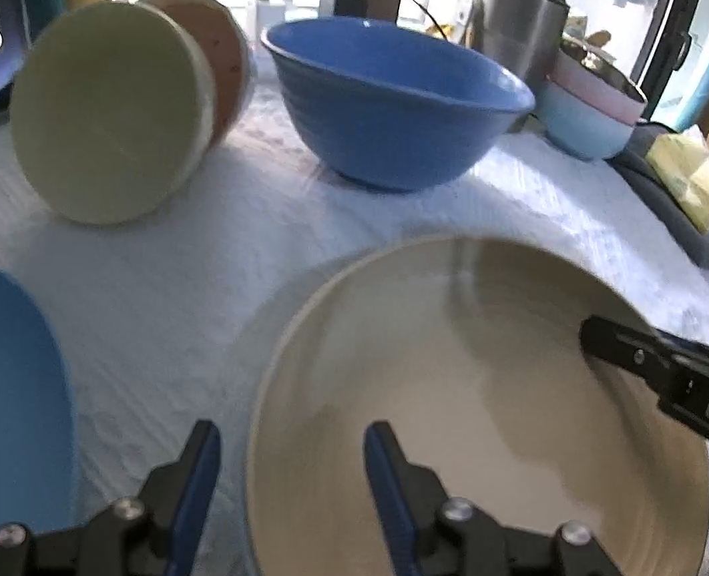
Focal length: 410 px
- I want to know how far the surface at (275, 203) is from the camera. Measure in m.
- approx. 0.219 m
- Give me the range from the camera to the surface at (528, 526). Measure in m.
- approx. 0.125 m
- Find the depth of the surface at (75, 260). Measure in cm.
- approx. 16.4 cm
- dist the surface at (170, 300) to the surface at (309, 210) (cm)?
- approx. 9.2 cm
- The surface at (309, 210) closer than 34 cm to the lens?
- yep
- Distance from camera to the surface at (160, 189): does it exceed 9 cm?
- yep
